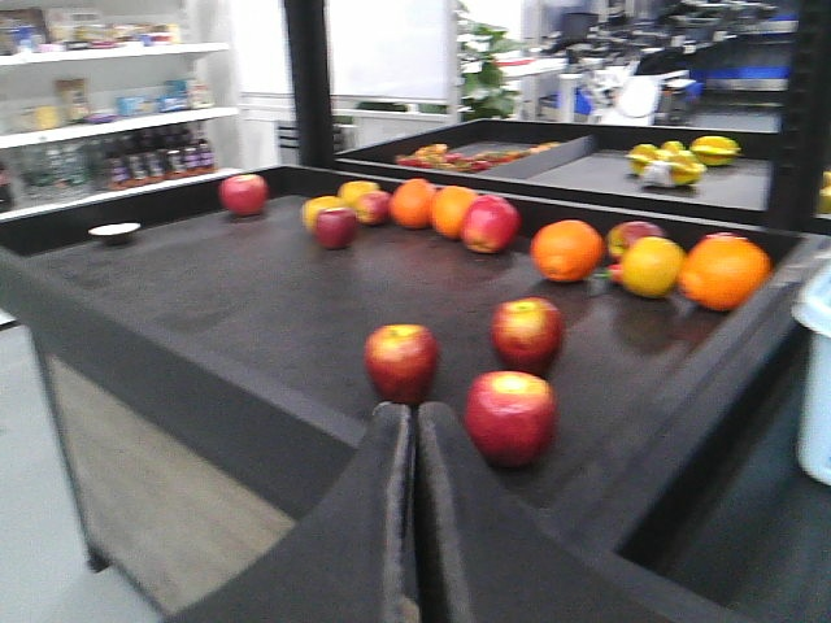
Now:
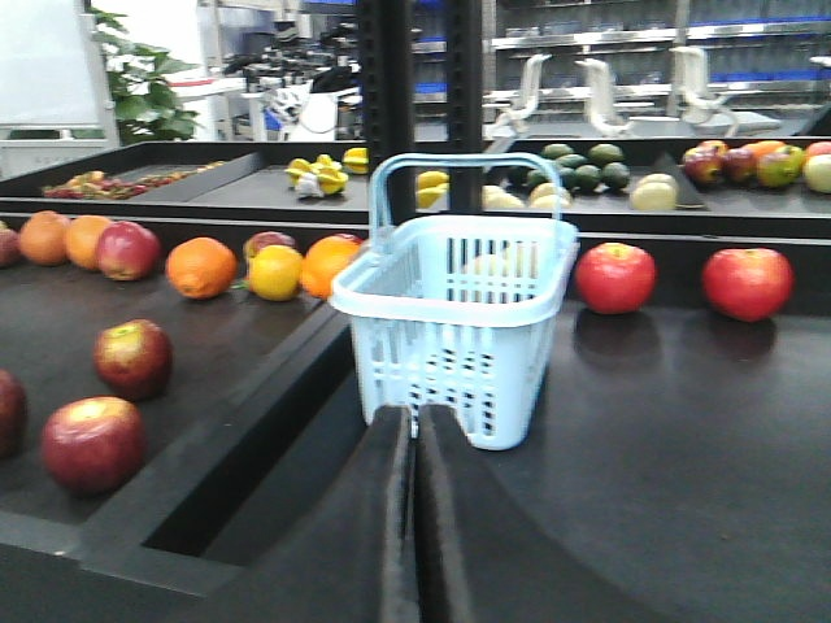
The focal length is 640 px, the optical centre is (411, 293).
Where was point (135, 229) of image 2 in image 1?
[500, 204]
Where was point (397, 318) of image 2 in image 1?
out of view
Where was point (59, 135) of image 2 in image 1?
[406, 108]
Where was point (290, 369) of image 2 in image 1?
[719, 384]
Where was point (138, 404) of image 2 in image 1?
hidden
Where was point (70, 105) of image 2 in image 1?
[422, 81]
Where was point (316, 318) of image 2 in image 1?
[732, 328]
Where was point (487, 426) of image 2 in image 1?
out of view
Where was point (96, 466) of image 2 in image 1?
[519, 442]
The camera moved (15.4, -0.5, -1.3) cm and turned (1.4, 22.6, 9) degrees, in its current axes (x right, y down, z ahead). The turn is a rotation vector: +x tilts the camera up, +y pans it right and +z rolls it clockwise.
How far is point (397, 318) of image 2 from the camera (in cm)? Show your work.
In image 1: out of view, so can't triangulate
Estimated depth ≈ 52.0 cm
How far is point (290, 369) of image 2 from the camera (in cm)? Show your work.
In image 1: (719, 384)
Lens distortion: small
Corrected for the turn = (719, 384) rotated by (-1.4, -22.6, -9) degrees = (457, 364)
Shift in x = 457 - 290 = 167 px
Pixels from centre = 457 - 411 = 46 px
Depth = (focal length × move right - pixels from centre × move ahead) / shift = (640 × 15.4 - 46 × (-1.3)) / 167 = (9856 - (-59.8)) / 167 = 9915.8 / 167 = 59.4 cm
